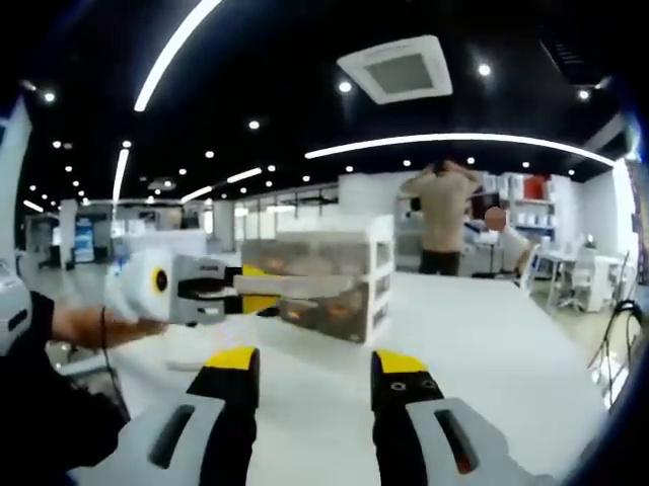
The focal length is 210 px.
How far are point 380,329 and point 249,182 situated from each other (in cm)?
565.9

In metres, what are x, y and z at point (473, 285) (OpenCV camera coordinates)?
(0.653, 0.145, 0.737)

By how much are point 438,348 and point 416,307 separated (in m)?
0.237

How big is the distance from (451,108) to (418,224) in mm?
1982

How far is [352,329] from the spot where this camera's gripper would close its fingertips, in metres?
0.291

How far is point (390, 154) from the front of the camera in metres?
4.293

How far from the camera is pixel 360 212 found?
5.087 m

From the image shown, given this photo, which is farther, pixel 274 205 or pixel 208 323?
pixel 274 205

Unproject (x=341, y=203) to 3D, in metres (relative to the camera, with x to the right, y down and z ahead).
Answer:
(0.537, -1.181, 5.190)

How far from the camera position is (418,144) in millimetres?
3658

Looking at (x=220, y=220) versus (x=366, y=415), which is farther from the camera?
(x=220, y=220)

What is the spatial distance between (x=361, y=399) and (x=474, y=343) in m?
0.276

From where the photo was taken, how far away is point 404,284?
2.762ft

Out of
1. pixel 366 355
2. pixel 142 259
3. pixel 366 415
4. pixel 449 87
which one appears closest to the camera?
pixel 142 259

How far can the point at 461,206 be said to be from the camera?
157.7 centimetres

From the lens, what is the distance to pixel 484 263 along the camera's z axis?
2.094 m

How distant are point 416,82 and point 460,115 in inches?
60.59

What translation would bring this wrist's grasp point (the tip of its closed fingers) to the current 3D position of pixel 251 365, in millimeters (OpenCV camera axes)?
(-43, -2, -40)

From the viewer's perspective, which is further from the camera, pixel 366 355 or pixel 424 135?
pixel 424 135

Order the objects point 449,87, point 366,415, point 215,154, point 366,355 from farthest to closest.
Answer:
1. point 215,154
2. point 449,87
3. point 366,355
4. point 366,415

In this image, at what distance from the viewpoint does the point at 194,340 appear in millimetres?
373

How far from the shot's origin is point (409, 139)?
2.952 meters

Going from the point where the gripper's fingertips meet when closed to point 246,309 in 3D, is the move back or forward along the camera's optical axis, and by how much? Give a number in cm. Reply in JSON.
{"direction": "forward", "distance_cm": 9.4}

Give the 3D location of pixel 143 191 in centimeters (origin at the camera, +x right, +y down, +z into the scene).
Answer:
(-499.9, -168.4, 443.1)

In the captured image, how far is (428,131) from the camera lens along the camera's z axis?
9.612 ft

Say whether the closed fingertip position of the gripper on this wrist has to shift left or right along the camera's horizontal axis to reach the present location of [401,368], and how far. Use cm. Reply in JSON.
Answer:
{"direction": "right", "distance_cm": 2.6}

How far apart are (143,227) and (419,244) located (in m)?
6.507
